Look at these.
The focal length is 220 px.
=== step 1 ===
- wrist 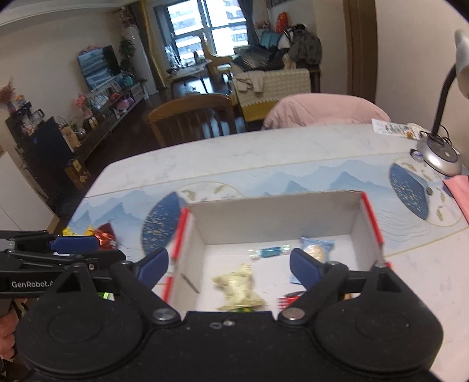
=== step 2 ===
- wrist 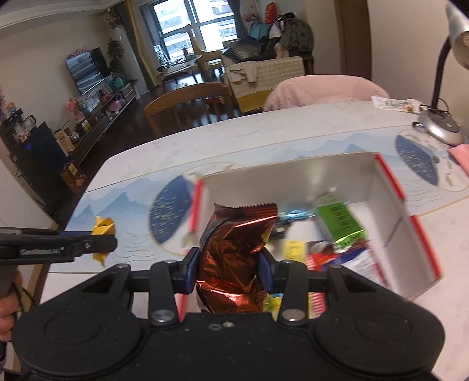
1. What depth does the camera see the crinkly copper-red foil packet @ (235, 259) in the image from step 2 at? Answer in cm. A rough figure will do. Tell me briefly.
12 cm, roughly.
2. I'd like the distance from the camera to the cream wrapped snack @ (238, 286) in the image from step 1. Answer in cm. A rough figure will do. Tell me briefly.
It's 29 cm away.
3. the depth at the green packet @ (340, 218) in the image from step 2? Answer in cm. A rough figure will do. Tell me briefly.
Looks like 28 cm.
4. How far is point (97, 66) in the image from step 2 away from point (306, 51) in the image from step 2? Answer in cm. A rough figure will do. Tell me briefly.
approx 356 cm
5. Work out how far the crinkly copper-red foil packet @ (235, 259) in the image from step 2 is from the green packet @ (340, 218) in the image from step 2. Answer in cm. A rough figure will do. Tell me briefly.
About 22 cm, straight-line.
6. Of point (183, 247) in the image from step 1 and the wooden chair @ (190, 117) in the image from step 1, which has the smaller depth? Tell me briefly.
That's point (183, 247) in the image from step 1.
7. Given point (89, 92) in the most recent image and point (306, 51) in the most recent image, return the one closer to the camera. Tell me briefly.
point (306, 51) in the most recent image
